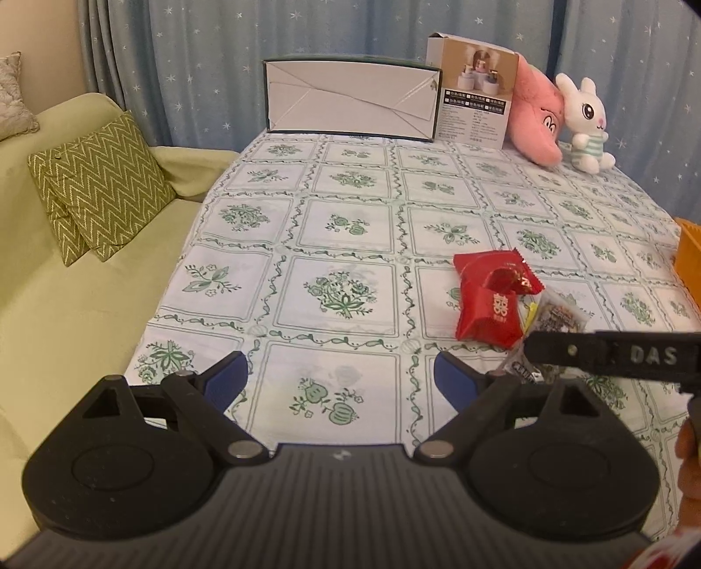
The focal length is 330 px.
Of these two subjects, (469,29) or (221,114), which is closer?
(469,29)

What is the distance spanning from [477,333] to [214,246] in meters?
0.225

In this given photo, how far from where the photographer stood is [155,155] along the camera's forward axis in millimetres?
930

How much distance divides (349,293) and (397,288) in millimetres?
37

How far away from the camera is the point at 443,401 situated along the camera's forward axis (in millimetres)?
179

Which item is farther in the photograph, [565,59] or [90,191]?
[90,191]

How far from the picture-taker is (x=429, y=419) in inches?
6.73

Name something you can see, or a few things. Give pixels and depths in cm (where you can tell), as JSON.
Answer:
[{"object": "orange container", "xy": [688, 258]}, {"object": "pink plush", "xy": [536, 117], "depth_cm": 44.7}, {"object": "product carton", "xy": [475, 91], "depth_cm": 43.8}, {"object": "open white box", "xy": [350, 101], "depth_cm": 45.4}, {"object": "dark printed filling", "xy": [557, 317], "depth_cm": 18.8}, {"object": "white rabbit plush", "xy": [585, 122], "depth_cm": 41.1}]

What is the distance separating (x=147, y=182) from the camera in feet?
2.881

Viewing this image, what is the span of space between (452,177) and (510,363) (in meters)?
0.275

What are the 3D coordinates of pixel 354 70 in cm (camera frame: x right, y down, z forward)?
(2.0, -30.8, 42.1)

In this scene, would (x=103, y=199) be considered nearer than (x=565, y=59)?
No

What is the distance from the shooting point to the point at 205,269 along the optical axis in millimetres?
254

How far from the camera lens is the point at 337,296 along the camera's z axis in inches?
9.41

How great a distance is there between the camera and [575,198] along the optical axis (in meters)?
0.380

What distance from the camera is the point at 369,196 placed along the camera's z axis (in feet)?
1.120

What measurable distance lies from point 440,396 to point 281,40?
92.1cm

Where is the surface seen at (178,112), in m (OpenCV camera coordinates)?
(-0.578, -0.581, 0.951)
